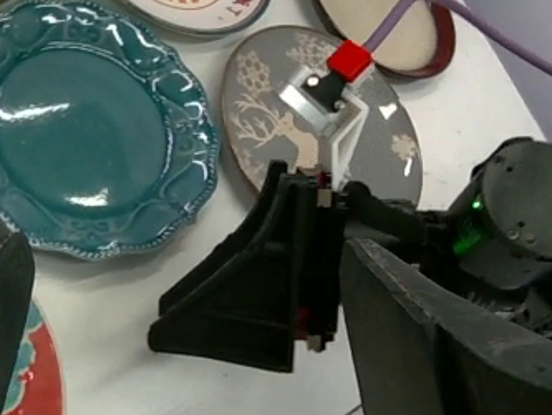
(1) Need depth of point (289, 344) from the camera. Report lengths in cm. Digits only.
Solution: 34.0
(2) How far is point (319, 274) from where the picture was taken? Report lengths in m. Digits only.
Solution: 0.344
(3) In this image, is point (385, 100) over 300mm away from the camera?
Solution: yes
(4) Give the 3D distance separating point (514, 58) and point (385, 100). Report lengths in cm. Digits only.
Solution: 30.7
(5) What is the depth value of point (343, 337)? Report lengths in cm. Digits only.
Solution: 53.0
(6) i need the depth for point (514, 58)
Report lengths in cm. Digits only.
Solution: 85.7
